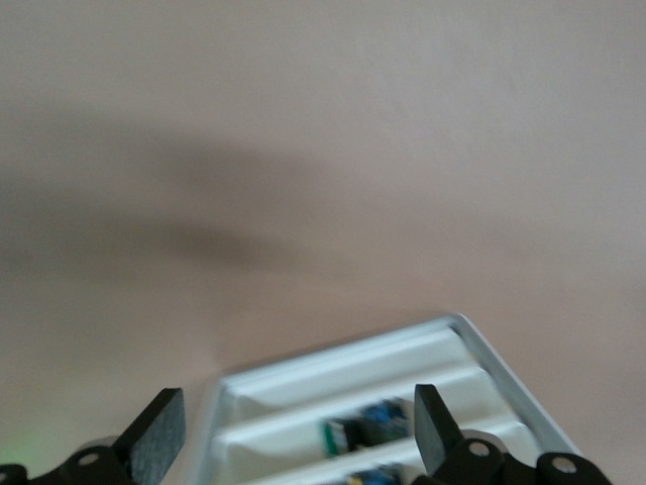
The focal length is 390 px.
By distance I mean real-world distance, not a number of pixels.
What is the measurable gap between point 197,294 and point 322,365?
0.503ft

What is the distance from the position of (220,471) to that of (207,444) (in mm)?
26

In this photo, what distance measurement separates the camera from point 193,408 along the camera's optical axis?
0.462 m

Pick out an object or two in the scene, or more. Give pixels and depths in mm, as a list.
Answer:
- drawer fronts (354,389): 389 mm

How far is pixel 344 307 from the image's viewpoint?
1.393 feet

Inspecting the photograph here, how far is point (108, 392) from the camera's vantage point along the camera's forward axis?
17.55 inches

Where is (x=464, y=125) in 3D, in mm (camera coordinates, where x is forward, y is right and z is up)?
(362, 129, 113)

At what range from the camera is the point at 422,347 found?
41.8 centimetres

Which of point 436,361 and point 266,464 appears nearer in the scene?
point 266,464

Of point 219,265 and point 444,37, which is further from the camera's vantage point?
point 219,265

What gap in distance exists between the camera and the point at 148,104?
0.337 m

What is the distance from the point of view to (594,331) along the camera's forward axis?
460 mm

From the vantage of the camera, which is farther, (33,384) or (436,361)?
(33,384)

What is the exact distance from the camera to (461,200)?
1.276 ft

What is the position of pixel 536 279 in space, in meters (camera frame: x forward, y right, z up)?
(0.428, 0.231, -0.036)

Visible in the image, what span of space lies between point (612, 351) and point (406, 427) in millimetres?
310

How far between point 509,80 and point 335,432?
35.3 cm

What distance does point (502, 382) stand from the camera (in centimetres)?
32.5
